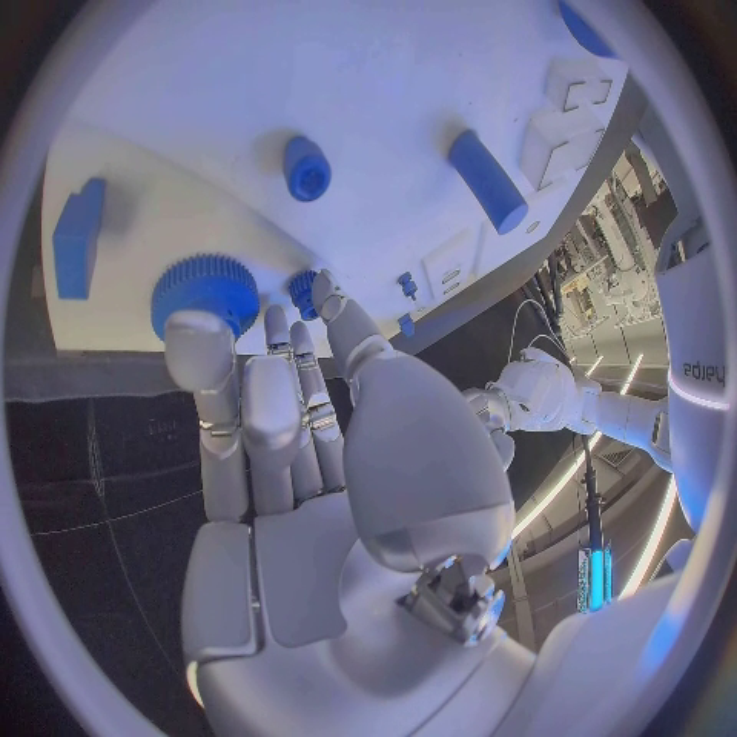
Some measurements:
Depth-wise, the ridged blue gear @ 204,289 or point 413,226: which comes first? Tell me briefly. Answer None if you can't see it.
The ridged blue gear @ 204,289.
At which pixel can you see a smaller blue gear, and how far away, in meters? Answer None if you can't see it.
306,289, 0.121m
